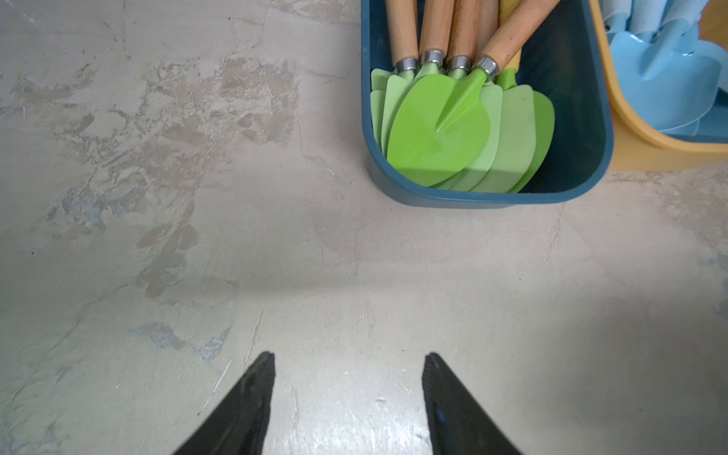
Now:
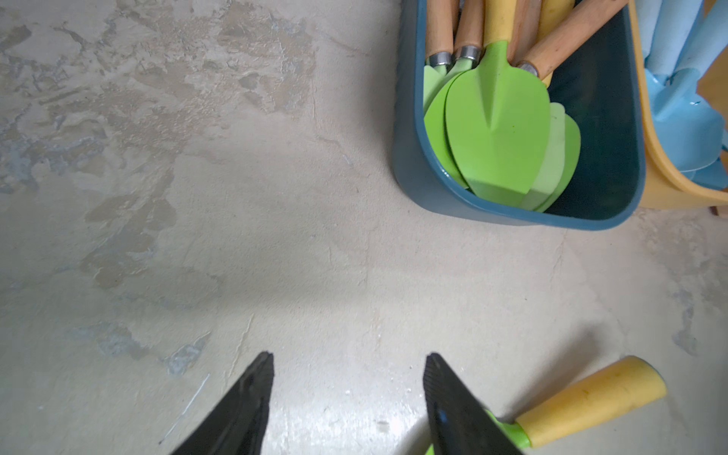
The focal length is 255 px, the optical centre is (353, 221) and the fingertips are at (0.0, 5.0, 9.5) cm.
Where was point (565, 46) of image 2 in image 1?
[518, 33]
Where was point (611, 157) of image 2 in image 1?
[582, 128]
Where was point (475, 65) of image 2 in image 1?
[438, 66]
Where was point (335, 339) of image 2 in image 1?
[331, 327]
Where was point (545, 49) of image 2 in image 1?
[499, 40]
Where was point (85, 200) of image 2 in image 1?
[135, 232]
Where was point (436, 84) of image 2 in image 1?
[404, 90]
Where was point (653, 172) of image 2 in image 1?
[632, 136]
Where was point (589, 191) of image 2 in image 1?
[567, 164]
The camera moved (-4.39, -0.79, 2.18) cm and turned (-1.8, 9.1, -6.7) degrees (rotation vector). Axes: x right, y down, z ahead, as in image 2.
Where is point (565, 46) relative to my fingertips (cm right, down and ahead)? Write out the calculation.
In image 1: (518, 33)
Lens distortion: small
With the camera's turn undone = (518, 33) rotated by (1.8, -9.1, 6.7) degrees = (487, 55)
Disparity in x = 487 - 565 = -78 px
Pixels from centre = 487 - 353 = 134 px
Depth = (focal length · move right - pixels from centre · move ahead) / disparity = (255 · (-4.39) - 134 · 2.18) / (-78) = (-1119.45 - 292.12) / (-78) = -1411.57 / (-78) = 18.1 cm
Right of the camera ≈ 15.1 cm
Down from the camera ≈ -11.7 cm
From the fingertips = (right, down, depth) - fingertips = (15.1, -11.7, 18.1) - (0.0, 5.0, 9.5) = (15.1, -16.7, 8.6) cm
Is that point where the fingertips would close? no
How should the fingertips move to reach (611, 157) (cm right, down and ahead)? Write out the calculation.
In image 1: (582, 128)
Lens distortion: small
With the camera's turn undone = (582, 128) rotated by (1.8, -9.1, 6.7) degrees = (527, 153)
Disparity in x = 527 - 611 = -84 px
Pixels from centre = 527 - 353 = 174 px
Depth = (focal length · move right - pixels from centre · move ahead) / disparity = (255 · (-4.39) - 174 · 2.18) / (-84) = (-1119.45 - 379.32) / (-84) = -1498.77 / (-84) = 17.8 cm
Right of the camera ≈ 18.1 cm
Down from the camera ≈ -4.2 cm
From the fingertips = (right, down, depth) - fingertips = (18.1, -4.2, 17.8) - (0.0, 5.0, 9.5) = (18.1, -9.2, 8.3) cm
Is that point where the fingertips would close? no
